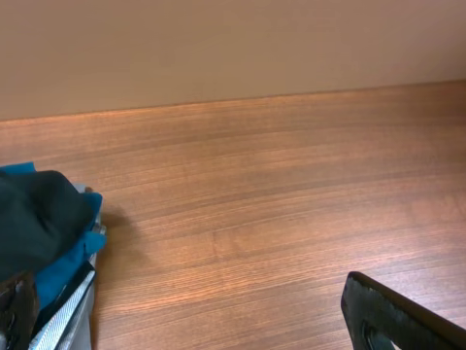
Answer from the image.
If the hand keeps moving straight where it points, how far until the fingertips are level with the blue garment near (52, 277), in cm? 18.5 cm
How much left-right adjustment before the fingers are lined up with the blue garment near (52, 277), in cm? left 15.1 cm
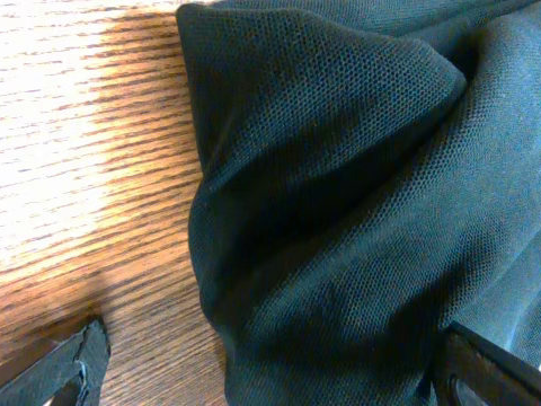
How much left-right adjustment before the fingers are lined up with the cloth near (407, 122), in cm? right 2.9 cm
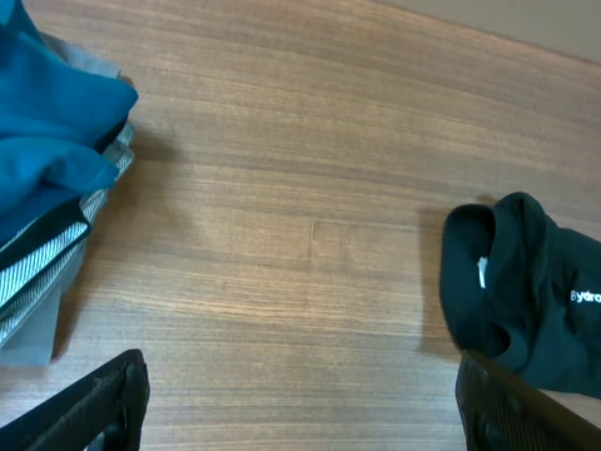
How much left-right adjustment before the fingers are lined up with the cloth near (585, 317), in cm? right 27.3 cm
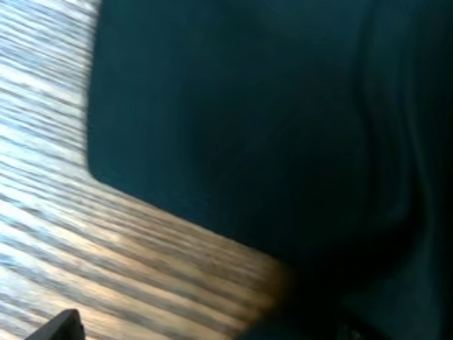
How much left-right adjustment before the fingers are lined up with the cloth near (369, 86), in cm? right 3.9 cm
